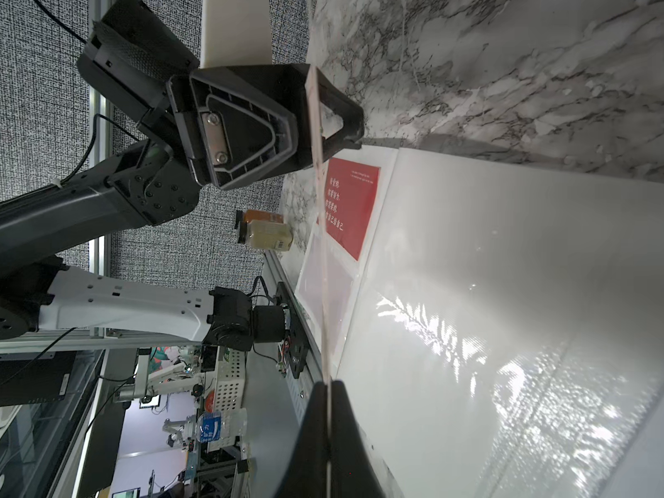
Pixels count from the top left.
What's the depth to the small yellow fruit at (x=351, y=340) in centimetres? No small yellow fruit in this image.
